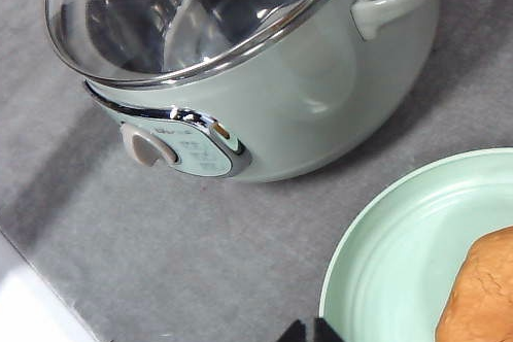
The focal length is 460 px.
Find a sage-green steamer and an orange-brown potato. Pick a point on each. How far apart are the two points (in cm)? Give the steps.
Sage-green steamer: pixel (279, 111), depth ≈ 26.5 cm
Orange-brown potato: pixel (506, 305), depth ≈ 21.7 cm
Offset across the image ≈ 14.8 cm
Depth offset = 26.5 - 21.7 = 4.8 cm
Distance = √(offset across the image² + depth offset²) = √(14.8² + 4.8²) = 15.6 cm
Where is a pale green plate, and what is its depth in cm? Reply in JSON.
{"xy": [402, 267], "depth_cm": 29.6}
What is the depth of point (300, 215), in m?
0.34
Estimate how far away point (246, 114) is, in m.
0.26
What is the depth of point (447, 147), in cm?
32.0
